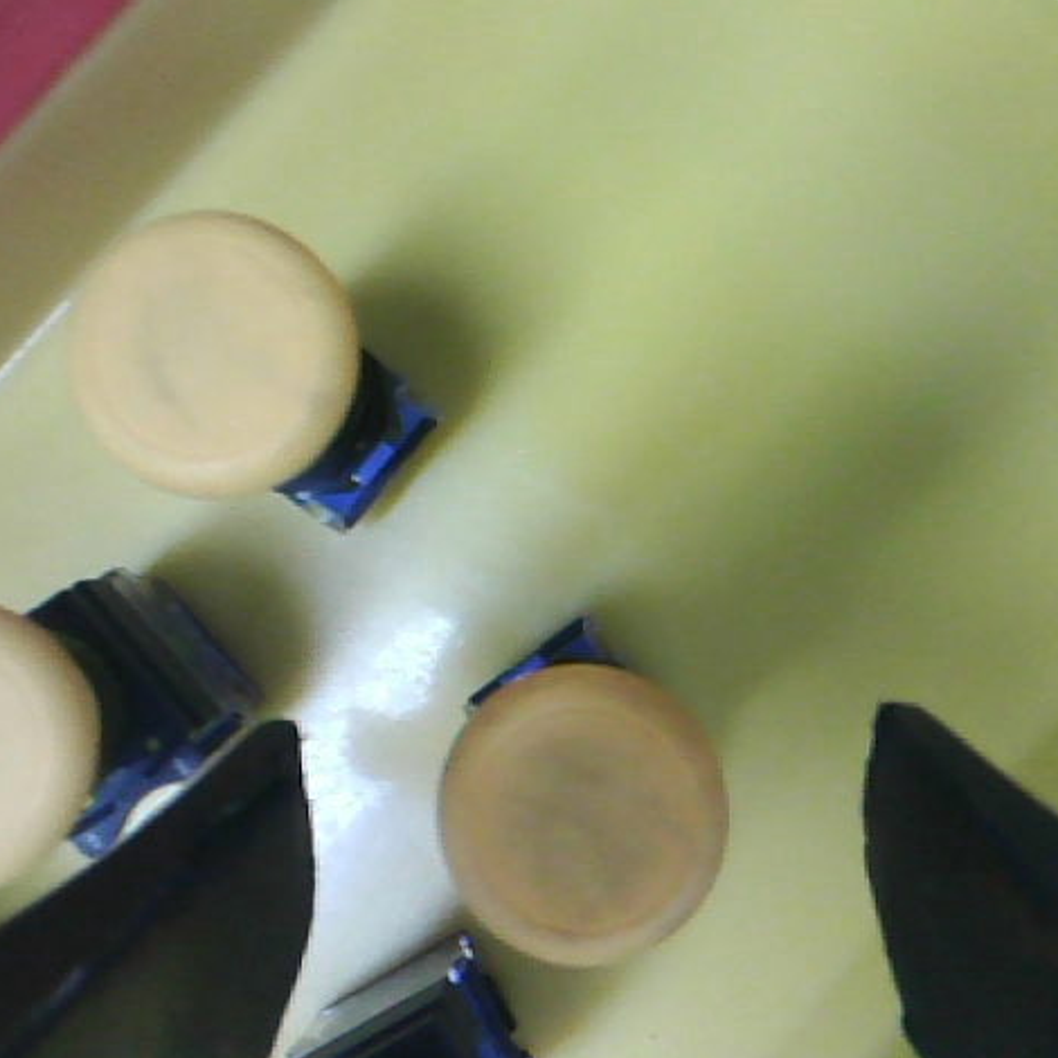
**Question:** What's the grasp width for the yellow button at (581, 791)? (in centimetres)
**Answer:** 3.6 centimetres

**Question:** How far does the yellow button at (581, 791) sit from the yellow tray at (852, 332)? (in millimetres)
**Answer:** 120 millimetres

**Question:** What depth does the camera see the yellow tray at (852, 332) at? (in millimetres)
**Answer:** 221 millimetres

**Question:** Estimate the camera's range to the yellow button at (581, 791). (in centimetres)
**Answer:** 14.0 centimetres

